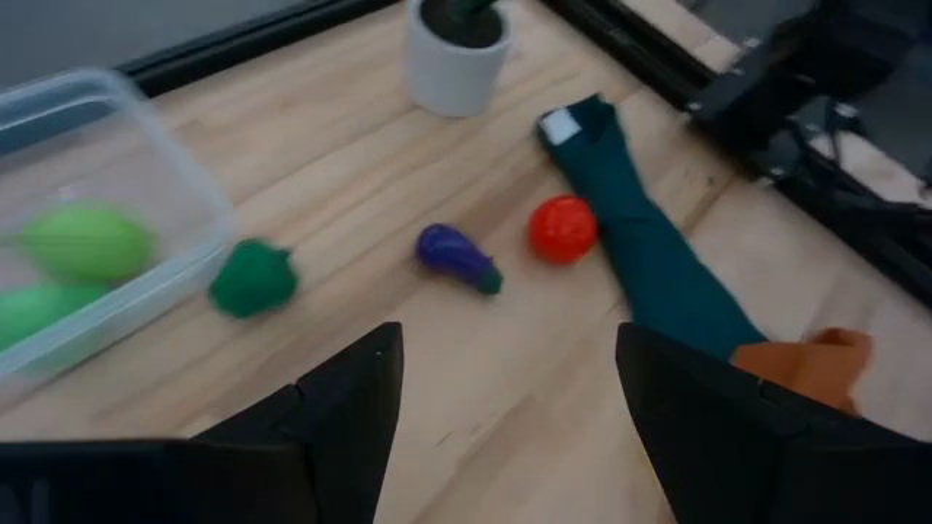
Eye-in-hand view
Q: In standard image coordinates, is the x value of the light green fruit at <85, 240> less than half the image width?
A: yes
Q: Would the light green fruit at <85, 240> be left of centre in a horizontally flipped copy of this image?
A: no
